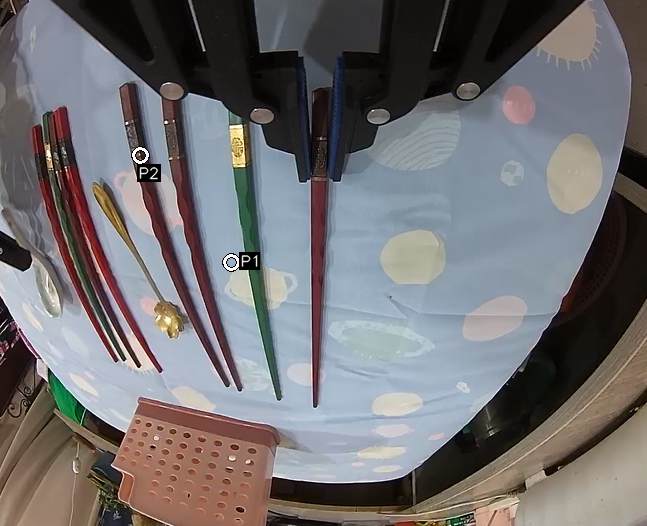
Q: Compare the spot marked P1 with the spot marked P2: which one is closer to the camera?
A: spot marked P2
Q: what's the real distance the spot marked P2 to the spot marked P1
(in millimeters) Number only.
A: 79
